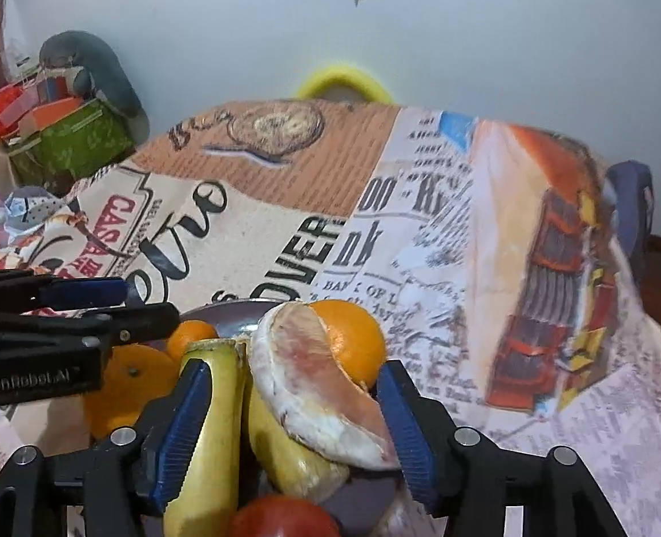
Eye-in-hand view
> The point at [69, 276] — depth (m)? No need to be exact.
~0.29 m.
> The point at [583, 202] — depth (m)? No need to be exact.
~0.32 m.
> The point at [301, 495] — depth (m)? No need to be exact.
~0.14 m.
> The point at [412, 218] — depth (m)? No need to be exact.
~0.32 m.
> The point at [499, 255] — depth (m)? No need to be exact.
~0.27 m.
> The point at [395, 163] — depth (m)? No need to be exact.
~0.39 m.
